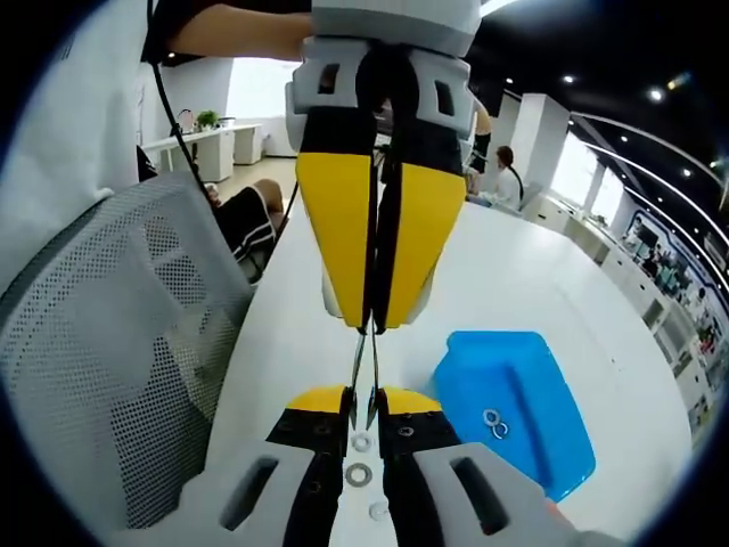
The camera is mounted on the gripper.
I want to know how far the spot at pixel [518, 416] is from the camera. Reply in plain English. The spot at pixel [518, 416] sits about 6.9 inches away.
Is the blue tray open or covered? Open
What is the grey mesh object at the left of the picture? It is the mesh back of a chair.
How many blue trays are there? There is one blue tray.
